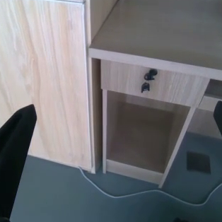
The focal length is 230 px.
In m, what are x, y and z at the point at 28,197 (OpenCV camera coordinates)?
(-0.341, 0.359, 0.940)

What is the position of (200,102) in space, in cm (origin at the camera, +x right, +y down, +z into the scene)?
(23.3, -2.2, 62.5)

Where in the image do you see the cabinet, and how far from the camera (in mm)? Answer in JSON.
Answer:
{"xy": [18, 61], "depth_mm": 652}

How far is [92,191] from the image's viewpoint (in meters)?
0.975

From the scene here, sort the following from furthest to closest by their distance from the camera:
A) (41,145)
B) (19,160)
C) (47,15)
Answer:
(41,145)
(47,15)
(19,160)

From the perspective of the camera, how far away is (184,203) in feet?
3.162

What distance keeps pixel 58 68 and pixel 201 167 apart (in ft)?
2.616

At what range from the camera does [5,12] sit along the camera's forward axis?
0.558m

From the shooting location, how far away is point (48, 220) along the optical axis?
2.917 ft

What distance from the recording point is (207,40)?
618mm

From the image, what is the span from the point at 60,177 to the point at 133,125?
402 millimetres

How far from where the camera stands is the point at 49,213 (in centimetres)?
90.6

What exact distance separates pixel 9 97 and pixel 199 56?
589 millimetres

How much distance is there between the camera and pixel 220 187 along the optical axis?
1015 millimetres

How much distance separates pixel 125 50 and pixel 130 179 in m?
0.631

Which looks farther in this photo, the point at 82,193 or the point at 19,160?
the point at 82,193

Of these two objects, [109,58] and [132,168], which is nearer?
[109,58]

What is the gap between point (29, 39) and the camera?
596 mm
